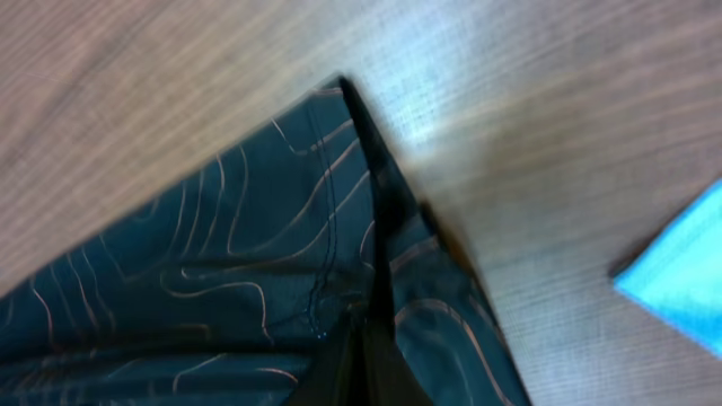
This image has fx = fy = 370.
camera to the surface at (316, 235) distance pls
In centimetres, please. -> Estimated at 19.6 centimetres.
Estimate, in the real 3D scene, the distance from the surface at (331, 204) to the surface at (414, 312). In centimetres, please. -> approx 7.2 centimetres
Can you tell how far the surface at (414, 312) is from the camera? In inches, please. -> 7.6 inches from the camera.
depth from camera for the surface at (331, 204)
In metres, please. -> It's about 0.189 metres away.
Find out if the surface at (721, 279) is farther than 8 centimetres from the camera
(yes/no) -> yes
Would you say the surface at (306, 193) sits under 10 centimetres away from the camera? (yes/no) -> no
